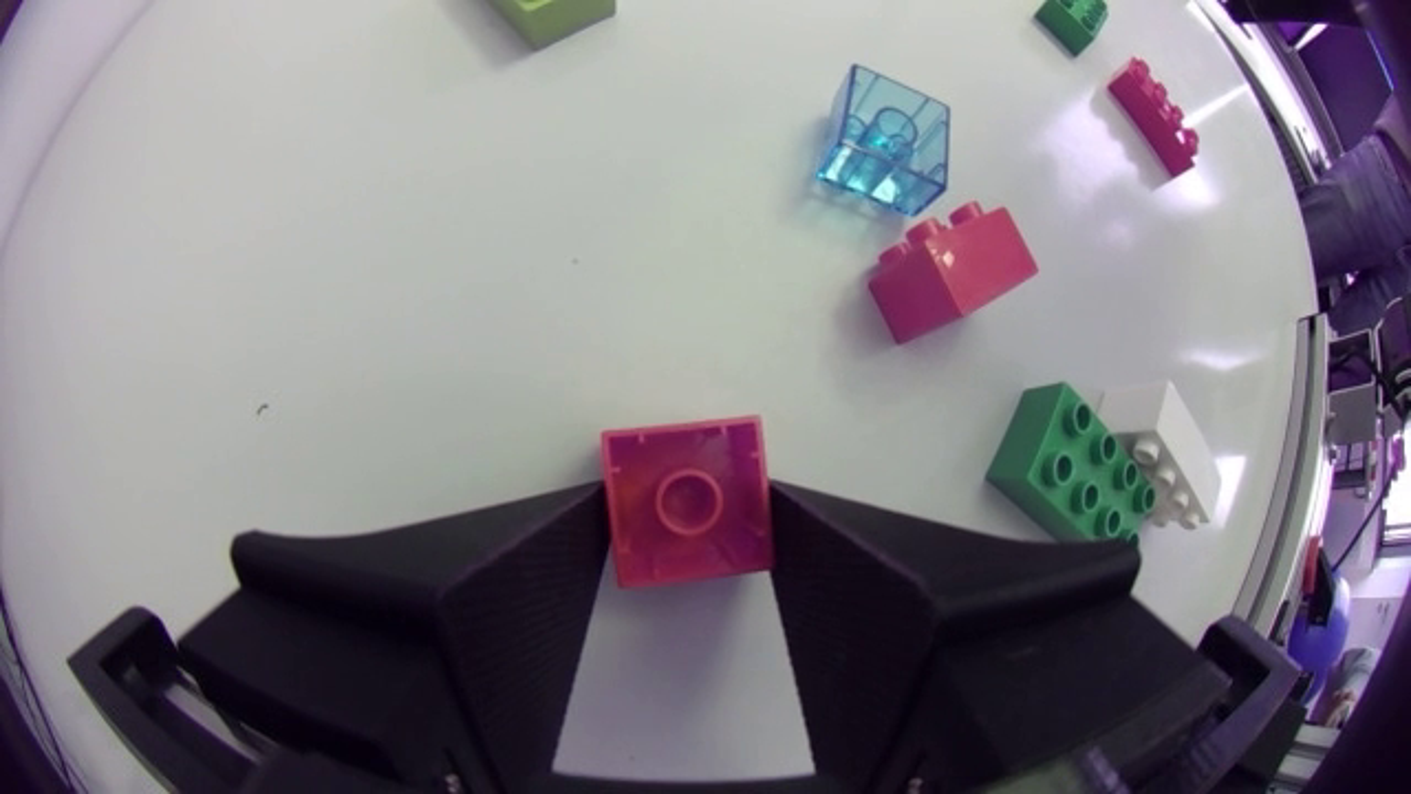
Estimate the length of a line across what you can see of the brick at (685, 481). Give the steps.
Physical size ≈ 3.2 cm
Edge pixels: (679, 423), (696, 581)
Size in the image = √((696 − 679)² + (581 − 423)²) = 159 px
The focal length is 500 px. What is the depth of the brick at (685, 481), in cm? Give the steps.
Depth = focal length × physical size ÷ size in the image = 500 × 3.2 ÷ 159 = 10.1 cm
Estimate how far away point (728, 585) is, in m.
0.11
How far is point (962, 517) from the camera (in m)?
0.12
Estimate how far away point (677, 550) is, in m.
0.10
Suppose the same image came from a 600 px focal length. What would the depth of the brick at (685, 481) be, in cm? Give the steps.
Depth = focal length × physical size ÷ size in the image = 600 × 3.2 ÷ 159 = 12.1 cm
